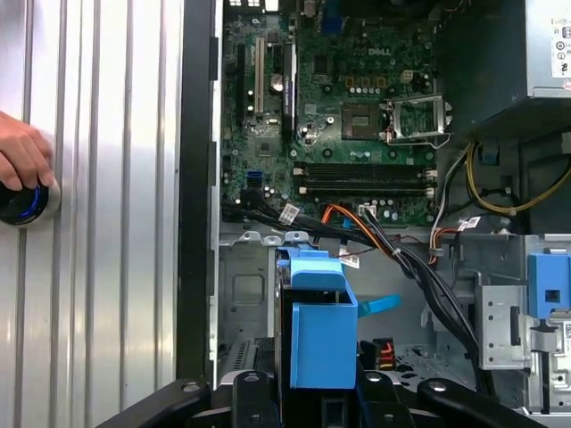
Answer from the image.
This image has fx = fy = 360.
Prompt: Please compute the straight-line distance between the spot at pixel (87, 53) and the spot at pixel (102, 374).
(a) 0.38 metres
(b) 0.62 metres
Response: a

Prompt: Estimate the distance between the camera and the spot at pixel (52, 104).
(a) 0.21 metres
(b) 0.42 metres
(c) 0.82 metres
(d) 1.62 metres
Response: b

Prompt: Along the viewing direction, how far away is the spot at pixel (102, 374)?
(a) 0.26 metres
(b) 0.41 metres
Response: b

